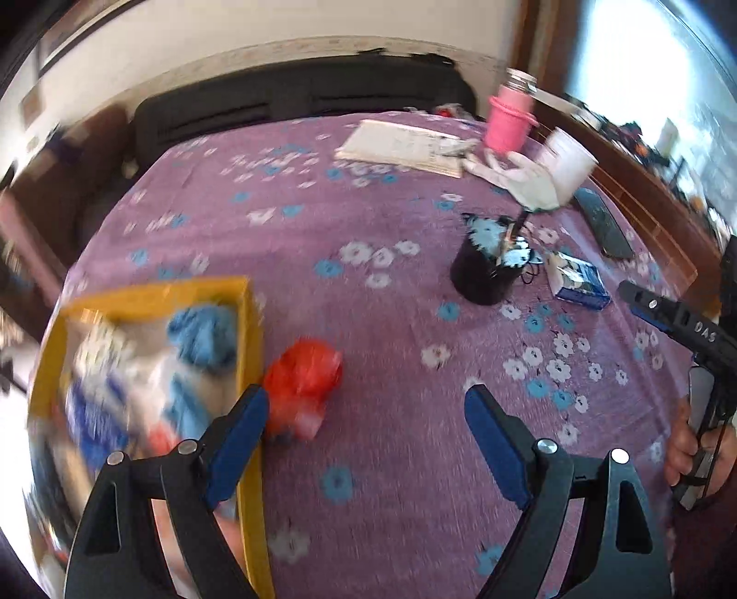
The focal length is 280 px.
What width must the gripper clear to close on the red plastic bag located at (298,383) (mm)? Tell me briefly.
It measures about 39 mm.
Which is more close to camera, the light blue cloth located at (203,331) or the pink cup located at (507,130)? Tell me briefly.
The light blue cloth sits closer.
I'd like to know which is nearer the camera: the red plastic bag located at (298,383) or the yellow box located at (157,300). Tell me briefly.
The red plastic bag is closest.
